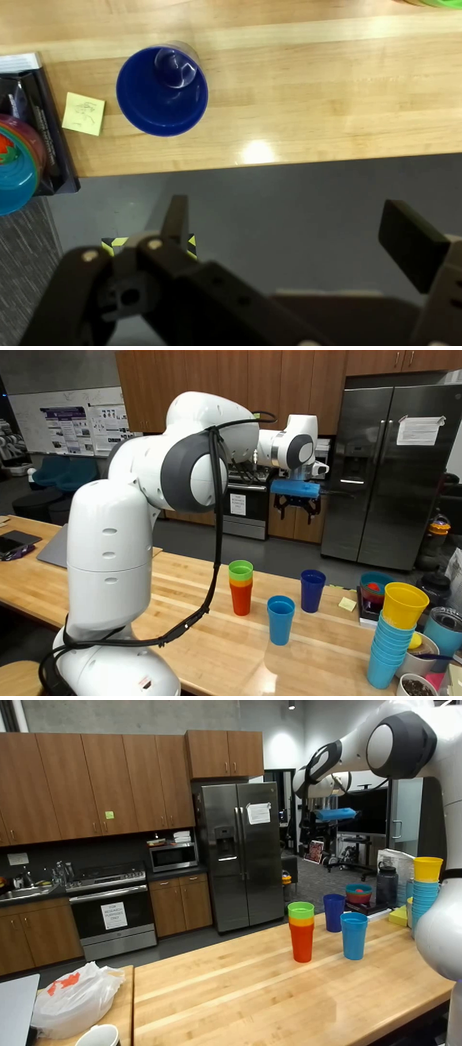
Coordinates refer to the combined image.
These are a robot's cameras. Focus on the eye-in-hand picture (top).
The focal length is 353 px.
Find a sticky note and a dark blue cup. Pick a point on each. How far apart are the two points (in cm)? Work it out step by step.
Sticky note: at (83, 114), depth ≈ 49.3 cm
Dark blue cup: at (161, 91), depth ≈ 45.5 cm
Gap in the image plane ≈ 11.7 cm
Depth gap = 49.3 − 45.5 = 3.8 cm
Straight-line distance = √(gap in the image plane² + depth gap²) = √(11.7² + 3.8²) = 12.3 cm
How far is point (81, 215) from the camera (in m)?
1.72
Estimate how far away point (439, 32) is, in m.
0.47
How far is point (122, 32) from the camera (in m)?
0.46
